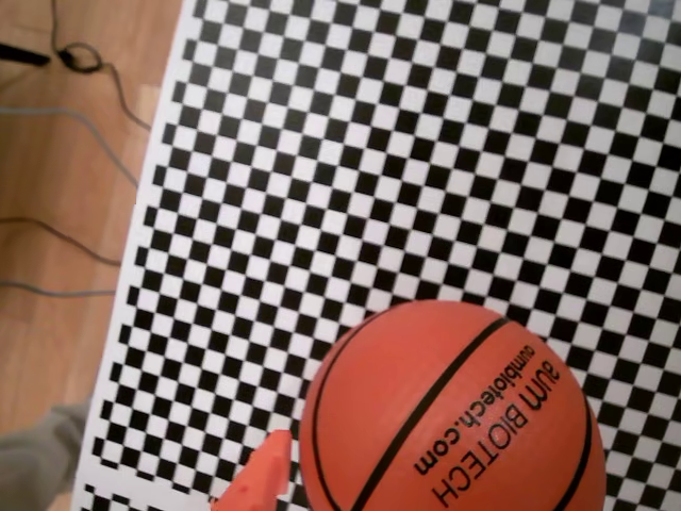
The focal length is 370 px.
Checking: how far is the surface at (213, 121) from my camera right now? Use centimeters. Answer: 11.7 cm.
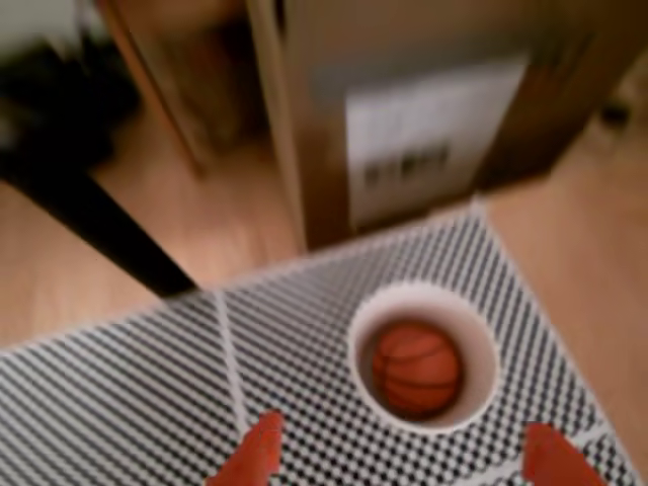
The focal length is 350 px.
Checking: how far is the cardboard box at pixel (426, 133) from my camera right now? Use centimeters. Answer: 45.8 cm.
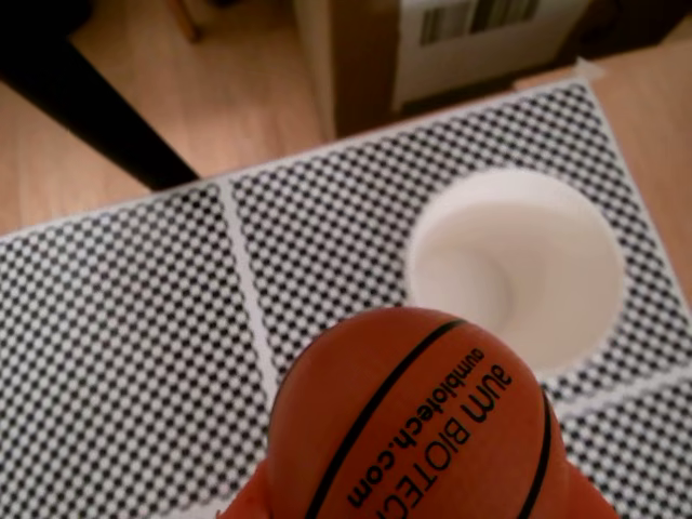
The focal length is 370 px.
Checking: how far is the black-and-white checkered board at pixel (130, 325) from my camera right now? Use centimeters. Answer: 25.8 cm.
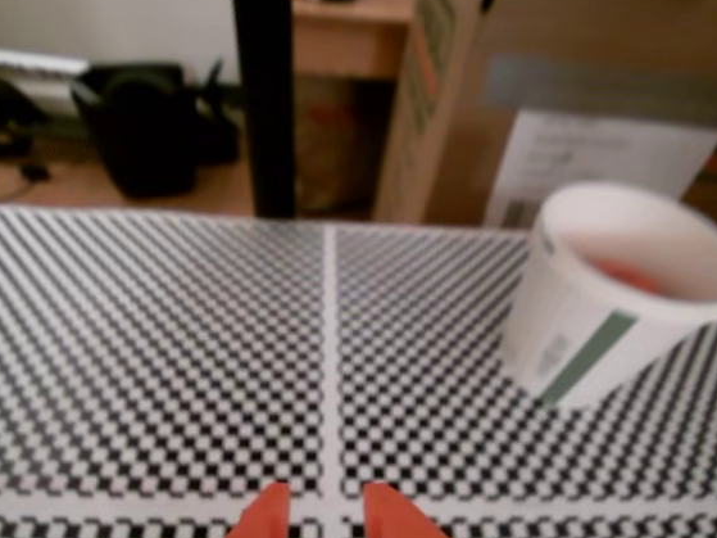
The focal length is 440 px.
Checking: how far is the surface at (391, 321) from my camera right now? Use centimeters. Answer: 27.6 cm.
